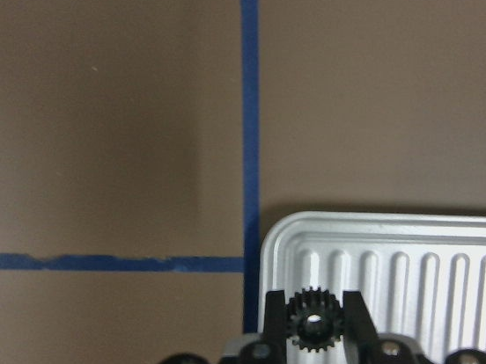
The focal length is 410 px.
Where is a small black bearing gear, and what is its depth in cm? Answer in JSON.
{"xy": [315, 316], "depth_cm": 15.6}
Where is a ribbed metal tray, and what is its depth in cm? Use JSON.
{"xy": [452, 283], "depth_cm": 27.0}
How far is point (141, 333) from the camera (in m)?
0.258
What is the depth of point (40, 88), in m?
0.237
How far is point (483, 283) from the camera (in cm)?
27.2
